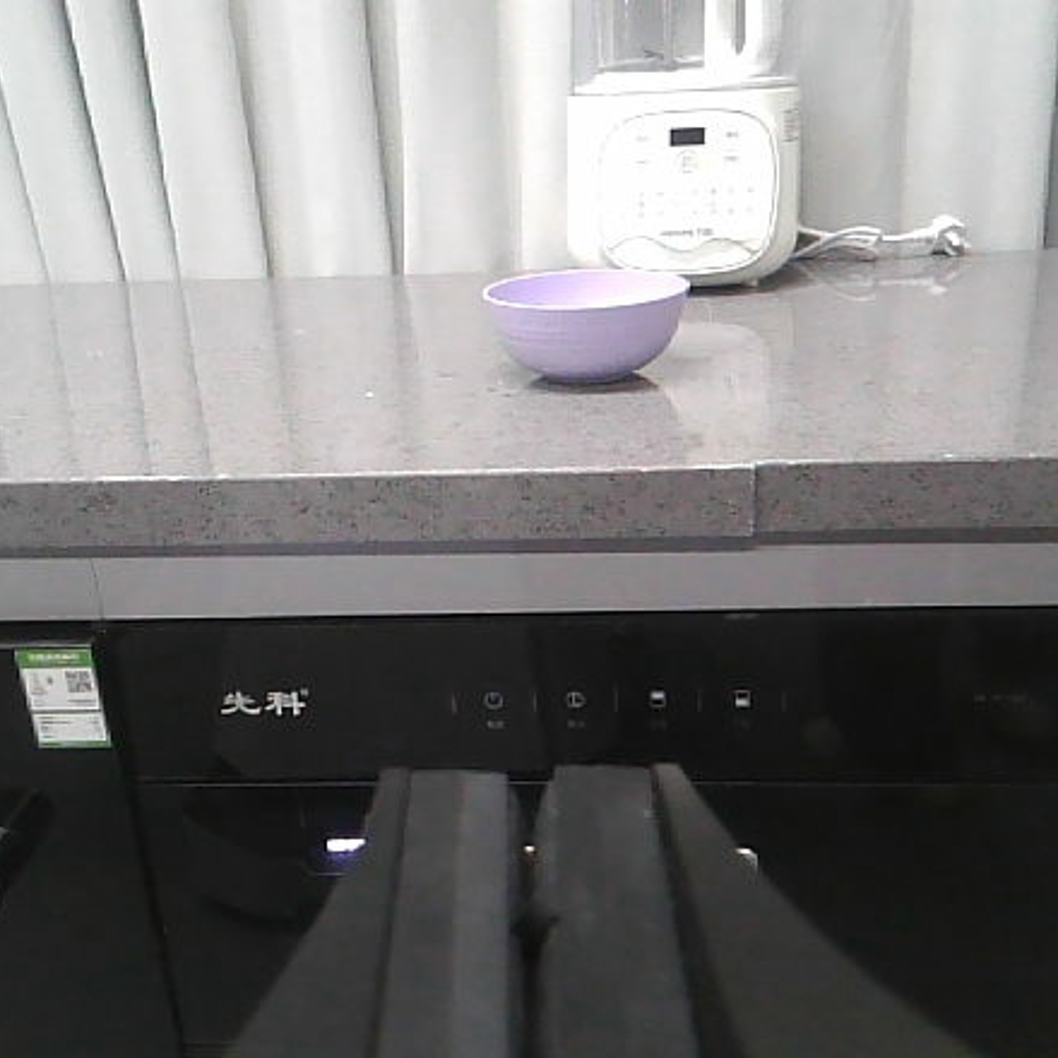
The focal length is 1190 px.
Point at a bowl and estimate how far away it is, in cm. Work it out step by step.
Position in the image: (585, 325)
Endpoints: (496, 327), (674, 327)
Span in the image = 674 - 496 = 178 px
Real span: about 11.3 cm
Distance = focal length * real span / span in the image = 1190 * 11.3 / 178 = 75.5 cm
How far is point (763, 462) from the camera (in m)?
0.61
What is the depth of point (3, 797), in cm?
73.3
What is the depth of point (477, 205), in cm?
121.1
